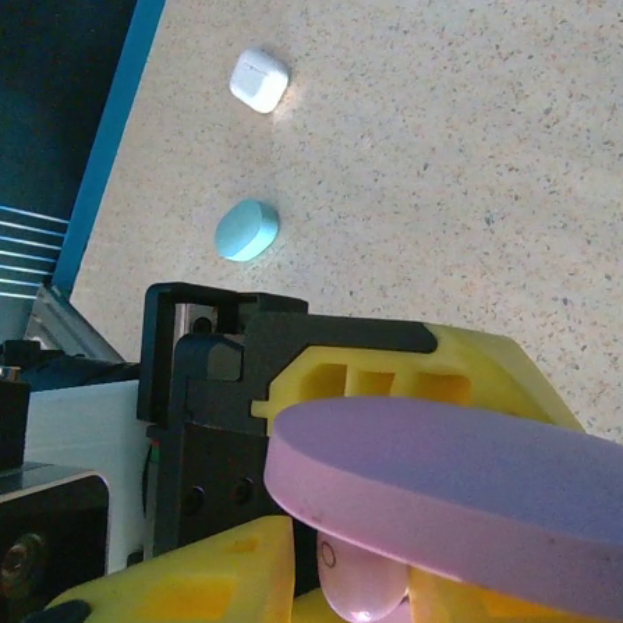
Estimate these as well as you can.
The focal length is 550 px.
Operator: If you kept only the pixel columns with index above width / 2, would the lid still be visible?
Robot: yes
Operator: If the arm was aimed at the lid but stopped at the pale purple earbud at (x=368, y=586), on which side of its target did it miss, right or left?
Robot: left
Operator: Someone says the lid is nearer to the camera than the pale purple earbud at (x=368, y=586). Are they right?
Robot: yes
